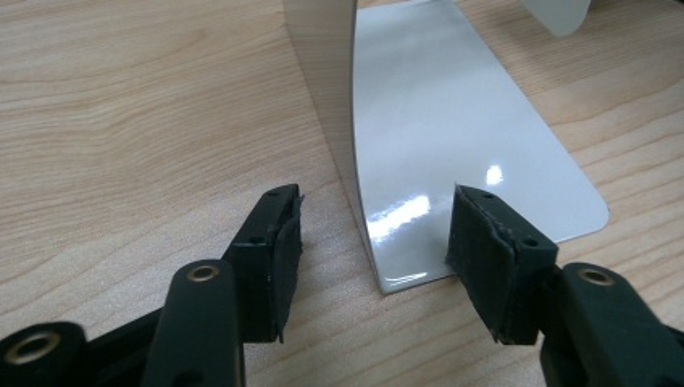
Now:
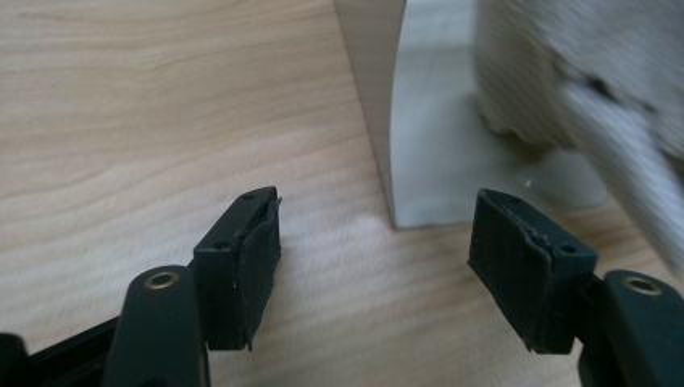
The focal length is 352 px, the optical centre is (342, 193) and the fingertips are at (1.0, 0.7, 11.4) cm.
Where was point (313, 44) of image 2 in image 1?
[275, 80]
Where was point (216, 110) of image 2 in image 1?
[177, 168]
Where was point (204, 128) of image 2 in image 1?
[163, 191]
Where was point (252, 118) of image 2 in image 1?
[216, 174]
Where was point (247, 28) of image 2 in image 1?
[206, 69]
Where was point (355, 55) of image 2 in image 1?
[317, 89]
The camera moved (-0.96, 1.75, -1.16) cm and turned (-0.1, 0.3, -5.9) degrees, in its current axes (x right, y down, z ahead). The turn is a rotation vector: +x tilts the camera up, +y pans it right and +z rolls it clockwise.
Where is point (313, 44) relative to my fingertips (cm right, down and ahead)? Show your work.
In image 1: (275, 80)
Lens distortion: small
Without the rotation = (275, 80) rotated by (0.1, -0.3, 5.9) degrees = (285, 73)
Parallax in y = 73 - 44 = 29 px
Pixels from centre = 73 - 193 = -120 px
Depth = (focal length * move down - pixels from centre * move ahead) / parallax = (352 * 1.75 - (-120) * (-1.16)) / 29 = (616 - 139.2) / 29 = 476.8 / 29 = 16.4 cm
Right of the camera = (x - centre x) * depth / focal length = (313 - 342) * 16.4 / 352 = -1.4 cm
Down from the camera = (y - centre y) * depth / focal length = (44 - 193) * 16.4 / 352 = -6.9 cm
Offset = (right, down, depth) - fingertips = (-1.4, -6.9, 16.4) - (1.0, 0.7, 11.4) = (-2.4, -7.6, 5.0) cm
Between the fingers? no
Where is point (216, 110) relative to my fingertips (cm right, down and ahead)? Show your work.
In image 1: (177, 168)
Lens distortion: small
Without the rotation = (177, 168) rotated by (0.1, -0.3, 5.9) degrees = (178, 150)
Parallax in y = 150 - 110 = 40 px
Pixels from centre = 150 - 193 = -43 px
Depth = (focal length * move down - pixels from centre * move ahead) / parallax = (352 * 1.75 - (-43) * (-1.16)) / 40 = (616 - 49.88) / 40 = 566.12 / 40 = 14.2 cm
Right of the camera = (x - centre x) * depth / focal length = (216 - 342) * 14.2 / 352 = -5.1 cm
Down from the camera = (y - centre y) * depth / focal length = (110 - 193) * 14.2 / 352 = -3.3 cm
Offset = (right, down, depth) - fingertips = (-5.1, -3.3, 14.2) - (1.0, 0.7, 11.4) = (-6.1, -4.0, 2.8) cm
Between the fingers? no
